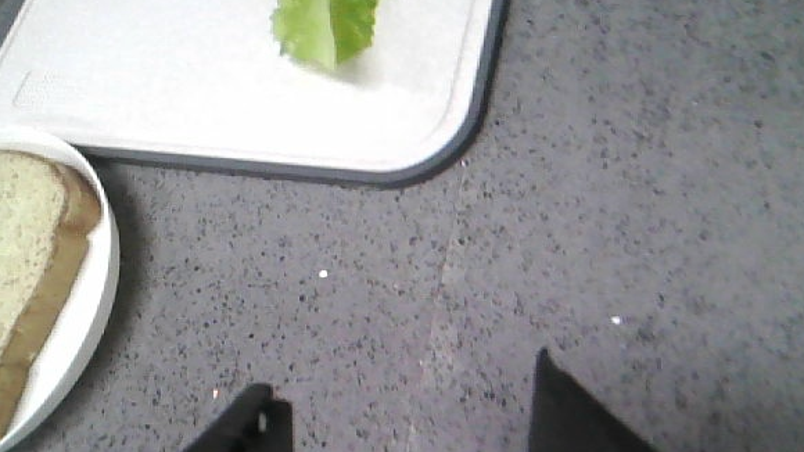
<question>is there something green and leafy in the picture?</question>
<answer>yes, there's a bit of green leaf at the top.</answer>
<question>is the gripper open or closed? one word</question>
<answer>open</answer>
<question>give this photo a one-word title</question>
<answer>countertop</answer>
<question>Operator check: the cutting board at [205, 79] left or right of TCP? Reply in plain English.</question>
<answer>Measured against the claw, the cutting board at [205, 79] lies left.</answer>
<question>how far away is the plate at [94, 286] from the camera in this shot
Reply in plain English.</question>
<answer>Looking through the camera, the plate at [94, 286] is about 326 mm away.</answer>
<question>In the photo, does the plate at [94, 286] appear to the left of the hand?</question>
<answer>Yep</answer>
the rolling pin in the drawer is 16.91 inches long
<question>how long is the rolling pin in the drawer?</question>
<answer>the rolling pin is 16.91 inches long.</answer>
